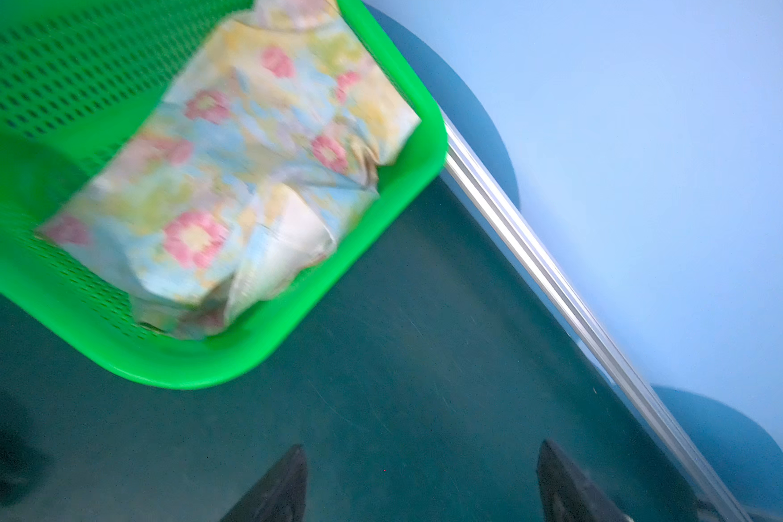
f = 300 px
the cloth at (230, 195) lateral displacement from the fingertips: 164 mm to the left
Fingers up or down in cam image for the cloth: Up
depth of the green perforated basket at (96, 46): 236 mm
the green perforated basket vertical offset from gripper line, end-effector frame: 133 mm up
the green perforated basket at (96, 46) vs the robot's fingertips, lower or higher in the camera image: Higher
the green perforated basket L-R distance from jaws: 254 mm to the left
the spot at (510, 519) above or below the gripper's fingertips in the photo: Below
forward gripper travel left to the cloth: 200 mm
